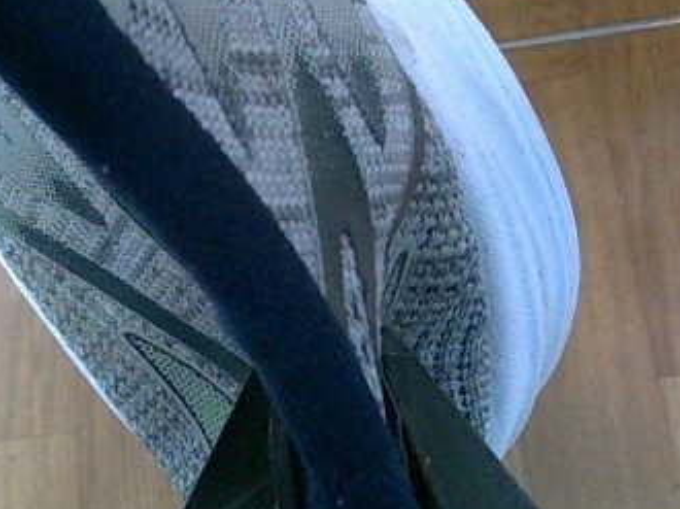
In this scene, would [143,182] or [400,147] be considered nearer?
[143,182]

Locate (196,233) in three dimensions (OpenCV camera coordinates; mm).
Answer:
(-11, -2, 63)

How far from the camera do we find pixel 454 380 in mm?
122

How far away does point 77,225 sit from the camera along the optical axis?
10.0 centimetres

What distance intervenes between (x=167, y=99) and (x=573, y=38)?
616mm

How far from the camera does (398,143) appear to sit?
10.8cm

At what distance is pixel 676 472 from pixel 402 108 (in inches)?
21.17

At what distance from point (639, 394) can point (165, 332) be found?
0.539 m

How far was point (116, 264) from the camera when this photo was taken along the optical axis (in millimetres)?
102

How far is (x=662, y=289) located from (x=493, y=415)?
0.515 m

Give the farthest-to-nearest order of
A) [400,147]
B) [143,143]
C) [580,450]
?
[580,450], [400,147], [143,143]

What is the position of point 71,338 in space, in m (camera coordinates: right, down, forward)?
(-0.036, 0.011, 0.110)

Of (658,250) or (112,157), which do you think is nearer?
(112,157)

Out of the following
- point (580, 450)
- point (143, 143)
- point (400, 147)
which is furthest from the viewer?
point (580, 450)

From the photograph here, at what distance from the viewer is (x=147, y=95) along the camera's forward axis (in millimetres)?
60

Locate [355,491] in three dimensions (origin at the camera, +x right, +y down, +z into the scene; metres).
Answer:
(0.001, 0.020, 0.072)

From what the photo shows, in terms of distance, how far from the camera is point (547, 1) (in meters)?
0.653

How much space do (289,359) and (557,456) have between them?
552 millimetres

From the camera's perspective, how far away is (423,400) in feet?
0.264

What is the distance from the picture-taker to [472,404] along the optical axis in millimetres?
125

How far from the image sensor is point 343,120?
100mm

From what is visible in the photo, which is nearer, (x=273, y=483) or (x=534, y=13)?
(x=273, y=483)

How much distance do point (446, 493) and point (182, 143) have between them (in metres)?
0.036
